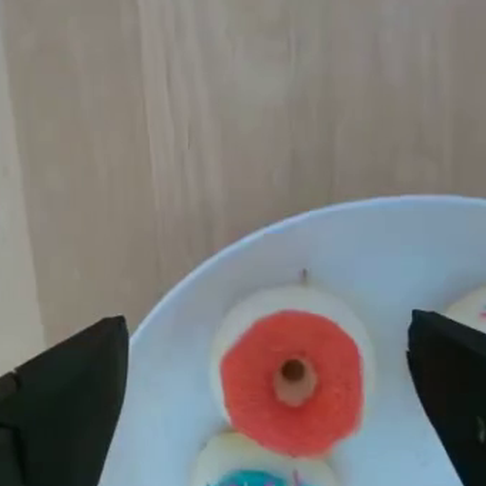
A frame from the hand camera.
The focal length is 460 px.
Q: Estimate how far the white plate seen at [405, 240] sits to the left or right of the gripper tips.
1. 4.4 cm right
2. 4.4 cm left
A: 1
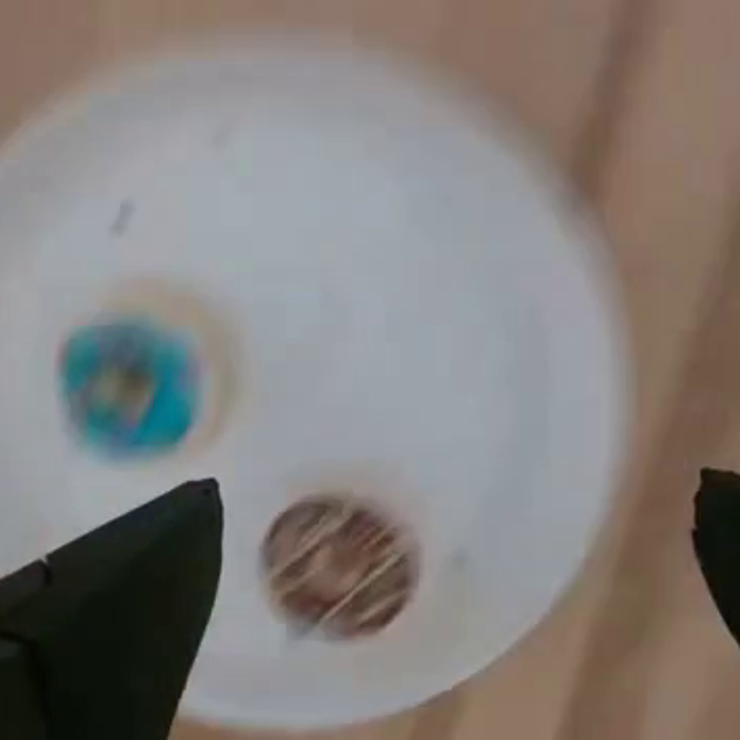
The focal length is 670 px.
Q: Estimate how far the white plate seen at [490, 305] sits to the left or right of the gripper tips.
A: 1.8 cm right
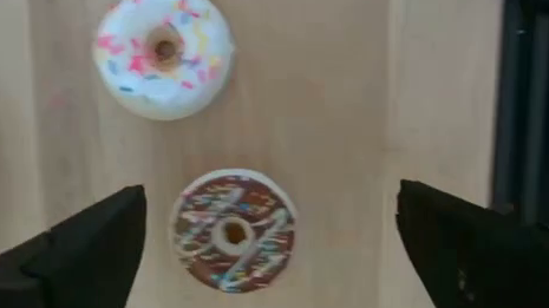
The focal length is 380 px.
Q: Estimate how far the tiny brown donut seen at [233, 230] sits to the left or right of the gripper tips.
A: 1.0 cm left
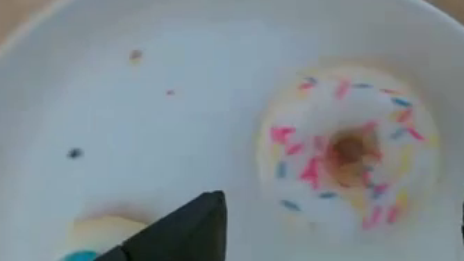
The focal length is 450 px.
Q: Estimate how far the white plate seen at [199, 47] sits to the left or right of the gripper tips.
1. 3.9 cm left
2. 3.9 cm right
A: 1
